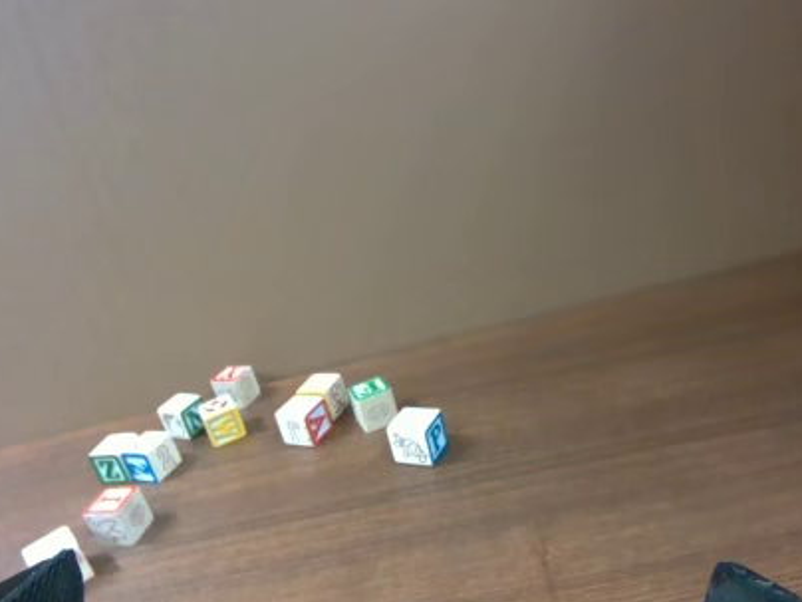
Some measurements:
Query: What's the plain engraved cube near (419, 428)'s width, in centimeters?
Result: Roughly 4 cm
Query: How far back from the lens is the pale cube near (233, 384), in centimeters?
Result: Roughly 60 cm
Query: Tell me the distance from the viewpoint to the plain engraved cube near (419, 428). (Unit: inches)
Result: Roughly 18 in
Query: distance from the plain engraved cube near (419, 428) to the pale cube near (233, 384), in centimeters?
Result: Roughly 23 cm
